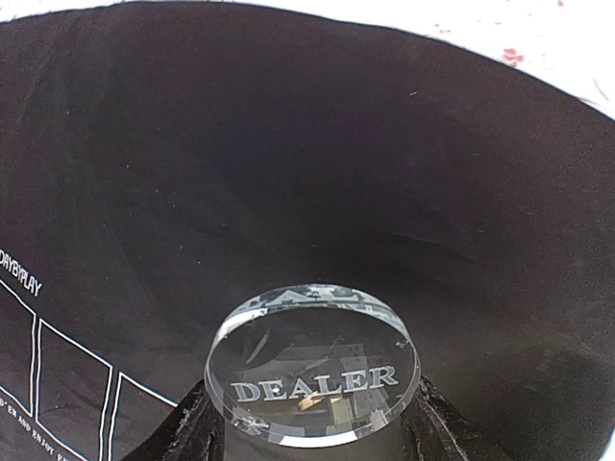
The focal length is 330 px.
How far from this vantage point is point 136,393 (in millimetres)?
158

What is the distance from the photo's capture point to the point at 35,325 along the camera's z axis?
170 mm

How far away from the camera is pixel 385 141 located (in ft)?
0.521

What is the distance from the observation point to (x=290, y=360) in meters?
0.078

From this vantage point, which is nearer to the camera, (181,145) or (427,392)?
(427,392)

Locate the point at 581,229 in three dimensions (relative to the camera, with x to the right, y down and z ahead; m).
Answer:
(0.155, 0.000, 0.142)

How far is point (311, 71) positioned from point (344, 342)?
0.146 metres

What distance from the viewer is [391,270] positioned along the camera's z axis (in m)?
0.152

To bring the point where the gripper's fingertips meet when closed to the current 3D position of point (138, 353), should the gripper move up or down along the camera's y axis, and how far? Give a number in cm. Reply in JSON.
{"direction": "down", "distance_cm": 1.9}

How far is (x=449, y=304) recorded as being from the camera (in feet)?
0.483

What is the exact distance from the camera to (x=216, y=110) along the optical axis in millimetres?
171

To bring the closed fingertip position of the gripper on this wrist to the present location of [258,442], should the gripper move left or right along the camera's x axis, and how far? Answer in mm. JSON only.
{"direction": "left", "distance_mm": 29}

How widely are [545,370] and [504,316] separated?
0.045m

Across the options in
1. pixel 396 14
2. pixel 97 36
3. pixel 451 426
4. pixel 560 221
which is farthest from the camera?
pixel 97 36

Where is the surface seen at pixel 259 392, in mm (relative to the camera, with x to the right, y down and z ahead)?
(-13, 43, 78)

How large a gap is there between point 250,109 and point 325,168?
53mm

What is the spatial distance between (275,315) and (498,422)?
151mm

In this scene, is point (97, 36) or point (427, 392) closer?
point (427, 392)

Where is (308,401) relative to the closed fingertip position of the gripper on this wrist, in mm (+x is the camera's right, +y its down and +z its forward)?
(-2, -6, -15)

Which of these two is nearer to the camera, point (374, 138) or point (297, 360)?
point (297, 360)

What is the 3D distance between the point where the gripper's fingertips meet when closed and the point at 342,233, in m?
0.082

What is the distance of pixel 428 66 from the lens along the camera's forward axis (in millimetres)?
161

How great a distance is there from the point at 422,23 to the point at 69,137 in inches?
9.75

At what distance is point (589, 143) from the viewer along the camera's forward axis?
146 mm

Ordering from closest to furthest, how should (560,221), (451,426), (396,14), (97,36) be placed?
1. (451,426)
2. (560,221)
3. (396,14)
4. (97,36)

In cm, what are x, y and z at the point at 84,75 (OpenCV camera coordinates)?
(-17.0, -11.6, 18.8)

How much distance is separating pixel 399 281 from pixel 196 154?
0.125 meters
